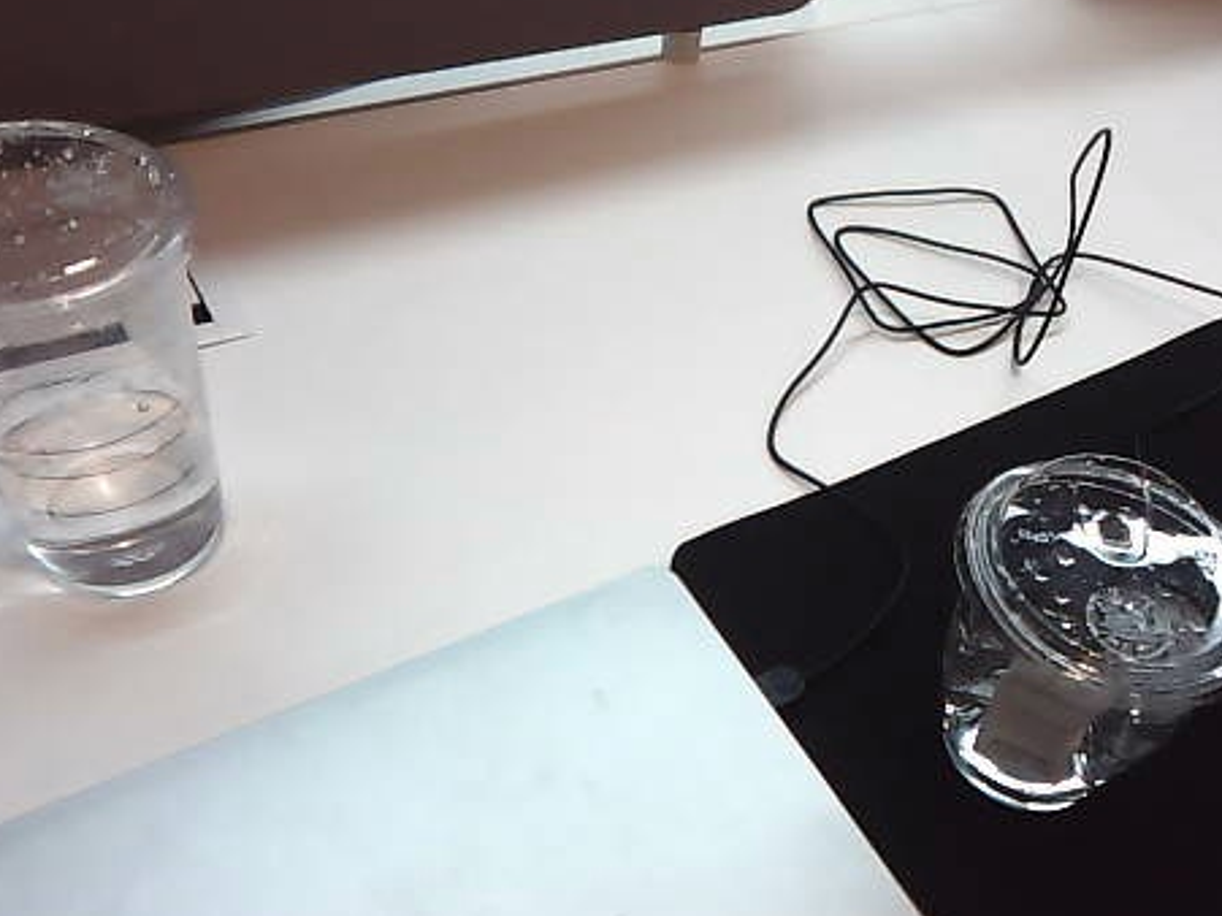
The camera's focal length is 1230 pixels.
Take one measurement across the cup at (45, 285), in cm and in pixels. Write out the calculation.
True size ~ 15.9 cm
Opposite edges: (28, 123), (78, 586)
Size in the image = sqrt((78 - 28)**2 + (586 - 123)**2) = 466 px
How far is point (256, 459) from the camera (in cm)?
50.3
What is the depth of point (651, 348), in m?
0.583
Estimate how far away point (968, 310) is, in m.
0.638
